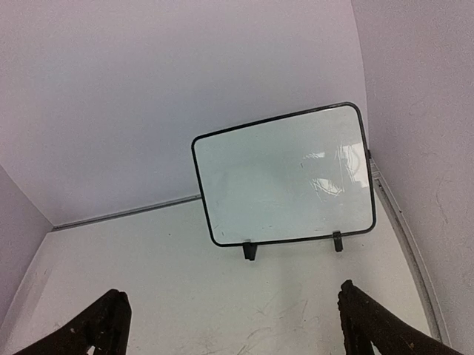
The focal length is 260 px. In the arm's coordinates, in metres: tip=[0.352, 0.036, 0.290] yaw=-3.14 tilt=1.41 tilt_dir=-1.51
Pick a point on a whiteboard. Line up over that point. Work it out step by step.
Whiteboard: pixel (285, 177)
Where the gripper would land: below the picture
Offset right in the picture ≈ 0.031 m
Offset up in the picture ≈ 0.280 m
Picture right, in the arm's axes = (cos(yaw), sin(yaw)) = (cos(-3.14), sin(-3.14)) = (-1.000, -0.002)
Picture up, in the arm's axes = (-sin(yaw), cos(yaw)) = (0.002, -1.000)
Move = offset right × picture right + offset up × picture up = 0.031 × (-1.000, -0.002) + 0.280 × (0.002, -1.000) = (-0.030, -0.280) m
Target = tip + move = (0.352, 0.036) + (-0.030, -0.280) = (0.322, -0.244) m
Distance to move = √((-0.030)² + (-0.280)²) = 0.282 m
Lined up before the move (within 0.02 m)? 0.282 ≥ 0.02, so no
